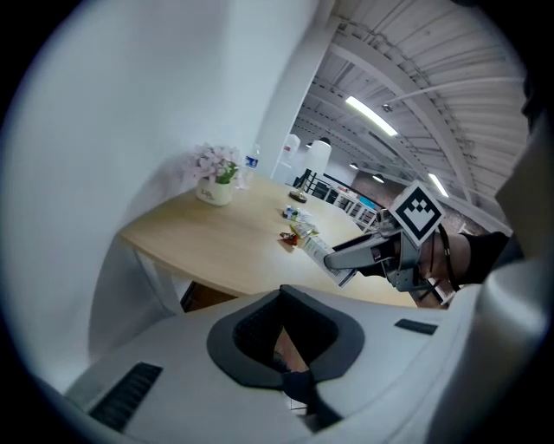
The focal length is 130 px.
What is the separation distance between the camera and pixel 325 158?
70.0cm

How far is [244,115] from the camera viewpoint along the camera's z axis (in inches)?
24.63

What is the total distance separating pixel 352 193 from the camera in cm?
318.4

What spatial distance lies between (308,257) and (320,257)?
17.3cm

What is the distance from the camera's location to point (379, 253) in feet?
0.501

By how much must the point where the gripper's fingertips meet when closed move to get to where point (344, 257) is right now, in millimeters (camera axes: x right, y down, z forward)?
(88, 6, 67)

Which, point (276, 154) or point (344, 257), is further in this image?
point (276, 154)

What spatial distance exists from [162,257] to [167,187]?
0.758 feet

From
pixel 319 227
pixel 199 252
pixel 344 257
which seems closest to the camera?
pixel 344 257

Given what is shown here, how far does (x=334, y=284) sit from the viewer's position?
312mm

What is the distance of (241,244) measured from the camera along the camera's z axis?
316mm

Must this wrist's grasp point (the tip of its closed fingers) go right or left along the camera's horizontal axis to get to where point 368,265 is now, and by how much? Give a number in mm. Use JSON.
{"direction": "right", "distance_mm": 119}

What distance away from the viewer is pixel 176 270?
0.196m

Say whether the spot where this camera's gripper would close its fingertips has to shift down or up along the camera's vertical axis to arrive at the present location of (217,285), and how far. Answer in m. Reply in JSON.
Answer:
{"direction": "down", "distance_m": 0.069}

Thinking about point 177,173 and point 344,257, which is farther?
point 177,173

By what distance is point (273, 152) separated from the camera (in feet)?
4.175

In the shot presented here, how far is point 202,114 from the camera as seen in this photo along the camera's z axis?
0.317m

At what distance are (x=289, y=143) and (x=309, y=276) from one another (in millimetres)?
2007

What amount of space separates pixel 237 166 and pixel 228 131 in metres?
0.324

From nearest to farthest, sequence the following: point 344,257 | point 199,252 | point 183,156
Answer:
1. point 344,257
2. point 199,252
3. point 183,156

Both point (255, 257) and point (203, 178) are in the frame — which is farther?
point (203, 178)

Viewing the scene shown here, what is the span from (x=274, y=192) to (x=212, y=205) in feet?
1.442

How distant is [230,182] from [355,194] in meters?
3.573

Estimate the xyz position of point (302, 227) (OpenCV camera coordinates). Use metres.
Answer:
(0.082, 0.034, 0.460)

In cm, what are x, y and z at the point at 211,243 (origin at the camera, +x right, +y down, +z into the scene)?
(-15.7, 5.8, 27.9)

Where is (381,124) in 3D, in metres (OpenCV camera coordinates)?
(1.969, -1.814, 1.805)

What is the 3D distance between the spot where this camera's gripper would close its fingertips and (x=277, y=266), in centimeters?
20.2
